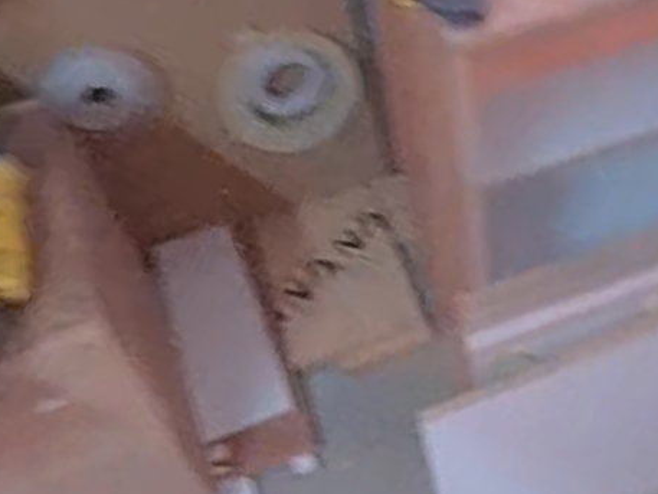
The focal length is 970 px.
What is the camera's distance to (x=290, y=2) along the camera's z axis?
1.720 meters

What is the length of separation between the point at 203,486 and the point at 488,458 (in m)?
0.482

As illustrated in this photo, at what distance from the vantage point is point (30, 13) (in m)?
1.590

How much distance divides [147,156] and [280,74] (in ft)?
0.935

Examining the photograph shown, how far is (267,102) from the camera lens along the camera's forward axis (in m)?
1.834

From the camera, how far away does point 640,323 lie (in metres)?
1.328

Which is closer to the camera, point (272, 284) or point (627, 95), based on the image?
point (627, 95)

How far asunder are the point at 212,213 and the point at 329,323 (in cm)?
31.1

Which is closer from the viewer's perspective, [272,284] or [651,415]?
[651,415]

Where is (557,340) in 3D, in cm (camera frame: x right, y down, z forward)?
(32.2, 13.2, 133.5)

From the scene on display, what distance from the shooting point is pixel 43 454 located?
4.218 ft

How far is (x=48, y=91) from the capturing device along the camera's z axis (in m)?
1.617

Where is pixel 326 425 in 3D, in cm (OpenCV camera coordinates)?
(0.1, 30.6, 171.1)

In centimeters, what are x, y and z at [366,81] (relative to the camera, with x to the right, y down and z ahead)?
(7.1, -30.7, 179.0)

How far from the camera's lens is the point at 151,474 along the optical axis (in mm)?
1682

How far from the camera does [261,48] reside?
1.774m

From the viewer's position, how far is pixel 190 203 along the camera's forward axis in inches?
75.72

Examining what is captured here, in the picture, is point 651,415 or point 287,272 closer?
point 651,415

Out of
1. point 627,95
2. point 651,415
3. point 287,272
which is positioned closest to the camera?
point 627,95

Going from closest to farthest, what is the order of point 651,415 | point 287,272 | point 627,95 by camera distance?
1. point 627,95
2. point 651,415
3. point 287,272

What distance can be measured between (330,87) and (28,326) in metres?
0.797

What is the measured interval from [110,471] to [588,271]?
33.34 inches

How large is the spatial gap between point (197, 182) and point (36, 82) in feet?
1.243
